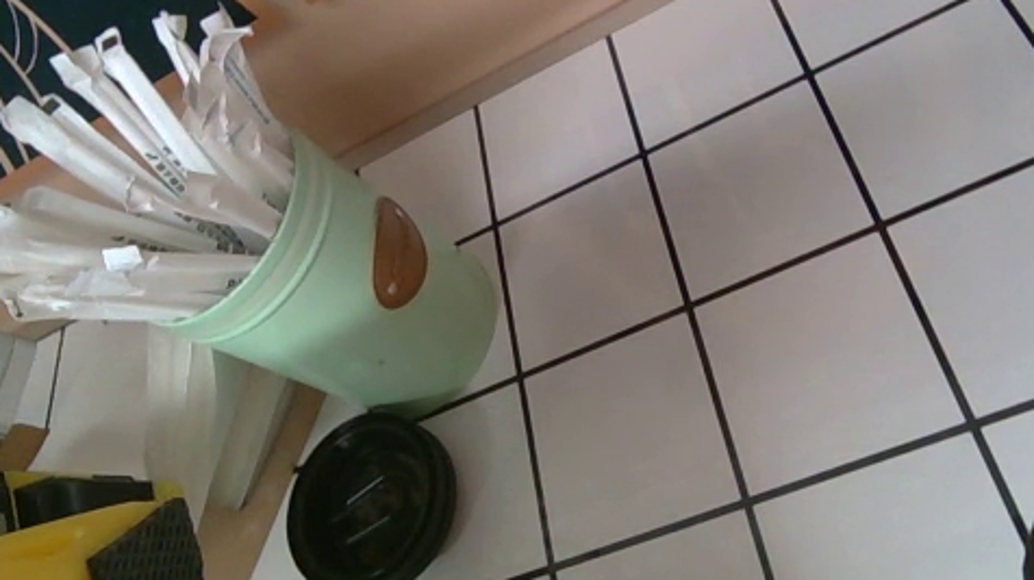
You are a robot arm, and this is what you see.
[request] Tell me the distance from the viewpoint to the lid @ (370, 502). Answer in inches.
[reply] 17.6 in.
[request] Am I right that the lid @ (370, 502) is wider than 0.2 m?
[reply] No.
